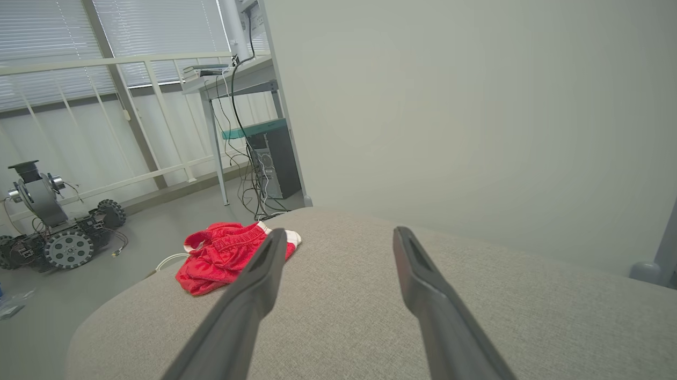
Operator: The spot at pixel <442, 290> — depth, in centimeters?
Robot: 7.5
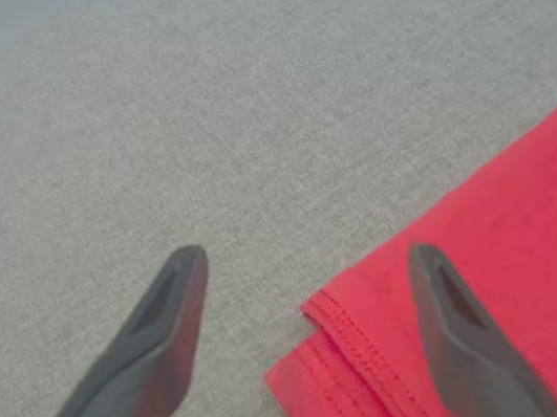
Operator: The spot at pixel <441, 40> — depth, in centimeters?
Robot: 21.9
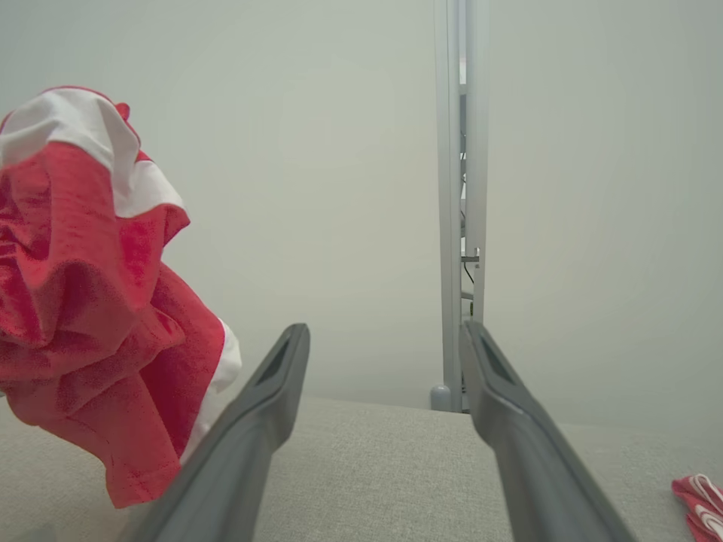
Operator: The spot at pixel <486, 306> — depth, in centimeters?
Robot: 63.8
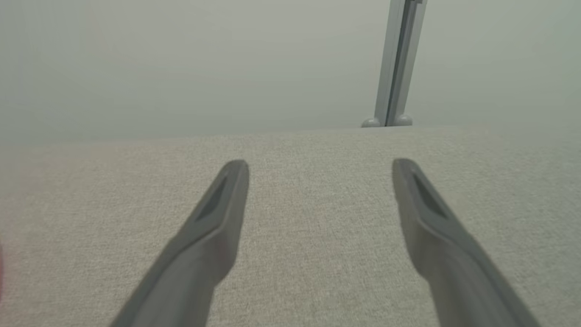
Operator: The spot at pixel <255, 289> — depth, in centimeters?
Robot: 22.3
